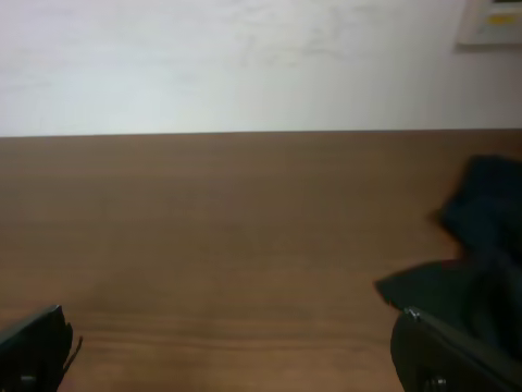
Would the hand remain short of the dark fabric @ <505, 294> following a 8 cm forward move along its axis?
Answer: yes
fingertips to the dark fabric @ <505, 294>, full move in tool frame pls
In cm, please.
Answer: The gripper should go 23.9 cm to the right, 13.4 cm down and 17.1 cm forward.
